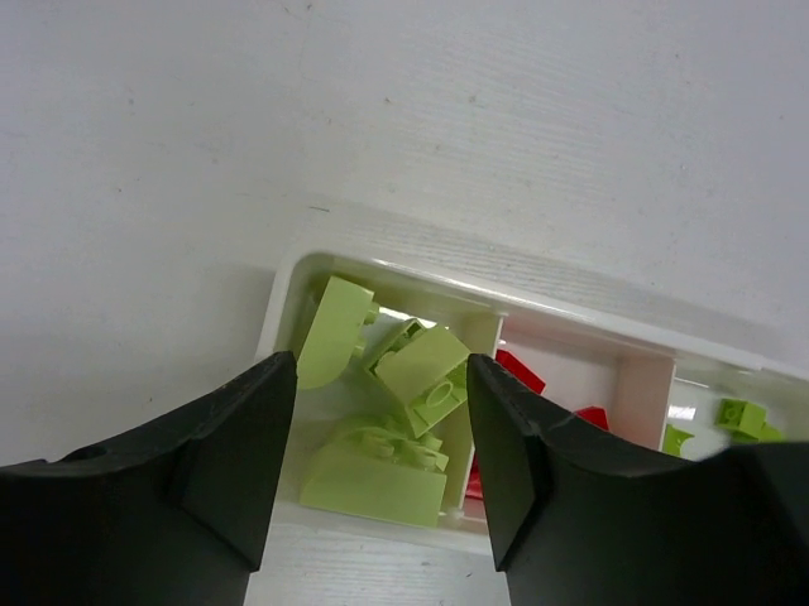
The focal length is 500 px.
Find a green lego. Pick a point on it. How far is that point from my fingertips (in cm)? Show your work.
Where the fingertips would meet: at (388, 364), depth ≈ 14.9 cm
Green lego: at (346, 308), depth ≈ 19.9 cm
Ahead = object depth - fingertip depth = 19.9 - 14.9 = 5.0 cm
Right of the fingertips ≈ -1.9 cm
Down from the fingertips ≈ -1.7 cm
Straight-line distance = √(ahead² + right² + down²) = √(5.0² + (-1.9)² + (-1.7)²) = 5.6 cm
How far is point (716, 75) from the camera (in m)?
0.284
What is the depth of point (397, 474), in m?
0.167
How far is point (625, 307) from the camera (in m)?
0.264
